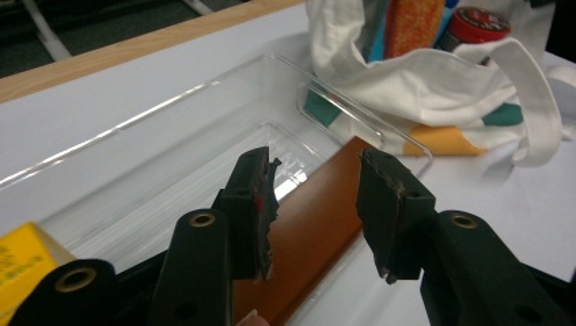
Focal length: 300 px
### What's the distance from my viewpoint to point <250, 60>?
37.3 cm

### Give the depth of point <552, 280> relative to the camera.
6.2 cm

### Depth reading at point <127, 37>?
145.7 cm

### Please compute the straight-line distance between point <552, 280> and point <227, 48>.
39.3 cm

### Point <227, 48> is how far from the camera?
38.7 cm

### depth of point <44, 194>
23.4 cm

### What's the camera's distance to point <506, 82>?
30.2 cm

